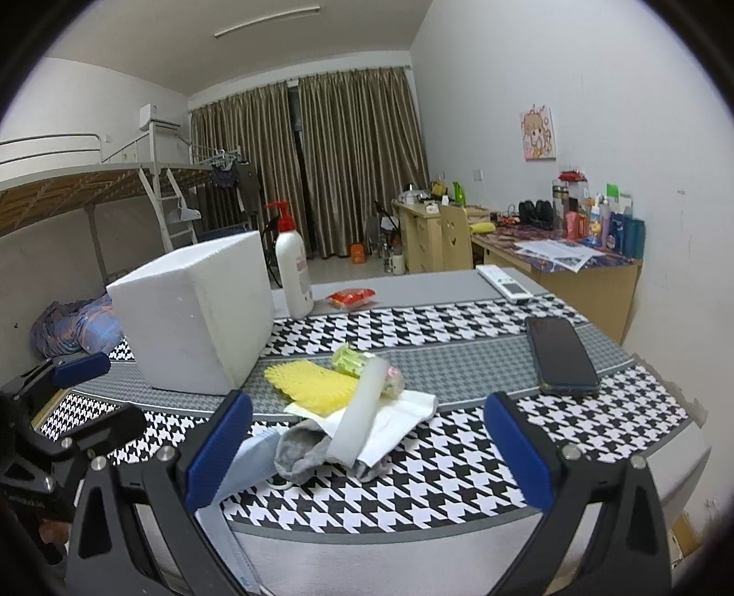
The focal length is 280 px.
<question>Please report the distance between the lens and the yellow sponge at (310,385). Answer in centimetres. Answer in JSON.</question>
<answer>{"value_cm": 26.0}</answer>
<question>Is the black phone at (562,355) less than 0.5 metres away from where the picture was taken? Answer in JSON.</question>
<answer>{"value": true}</answer>
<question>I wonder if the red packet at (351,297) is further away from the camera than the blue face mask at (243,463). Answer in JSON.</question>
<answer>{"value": true}</answer>
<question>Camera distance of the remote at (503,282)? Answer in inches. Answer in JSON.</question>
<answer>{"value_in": 19.0}</answer>
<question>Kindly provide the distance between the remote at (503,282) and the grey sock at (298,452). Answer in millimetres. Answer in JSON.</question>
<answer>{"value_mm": 452}</answer>
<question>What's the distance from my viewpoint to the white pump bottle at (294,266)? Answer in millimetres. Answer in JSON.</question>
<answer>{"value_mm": 439}</answer>
